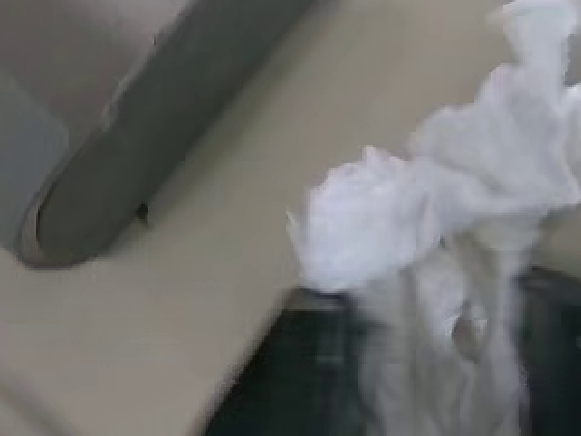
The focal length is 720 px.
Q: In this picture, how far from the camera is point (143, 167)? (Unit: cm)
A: Around 9.9 cm
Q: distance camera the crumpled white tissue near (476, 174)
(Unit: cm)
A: Around 8.7 cm
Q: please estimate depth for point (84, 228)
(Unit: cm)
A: Around 9.7 cm
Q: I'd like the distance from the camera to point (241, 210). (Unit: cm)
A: Around 10.4 cm
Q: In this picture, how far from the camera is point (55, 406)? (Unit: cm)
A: Around 10.3 cm
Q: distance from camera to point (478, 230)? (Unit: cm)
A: Around 8.9 cm
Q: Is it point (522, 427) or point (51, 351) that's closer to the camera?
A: Point (522, 427)
